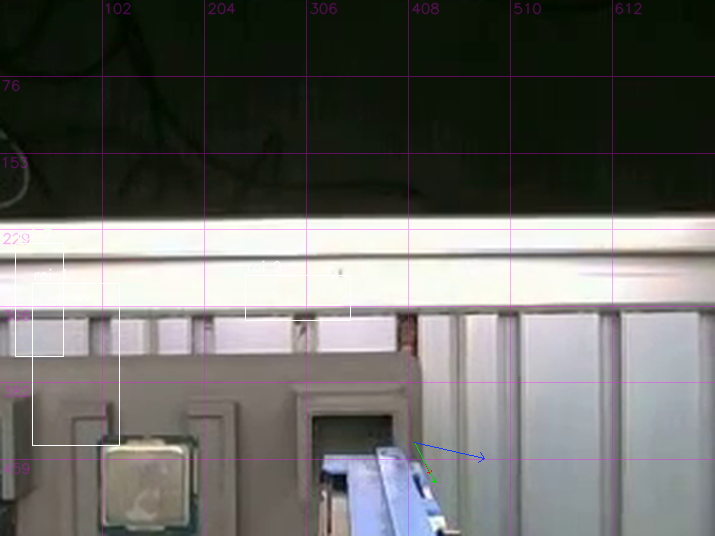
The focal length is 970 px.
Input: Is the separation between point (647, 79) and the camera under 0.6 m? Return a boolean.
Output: False
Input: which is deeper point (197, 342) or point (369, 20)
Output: Point (369, 20)
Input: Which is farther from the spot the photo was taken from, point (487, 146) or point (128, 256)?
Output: Point (487, 146)
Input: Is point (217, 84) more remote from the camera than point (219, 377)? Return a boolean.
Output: True
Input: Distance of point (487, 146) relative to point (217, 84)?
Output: 0.35 m
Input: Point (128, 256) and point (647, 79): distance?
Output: 1.00 m
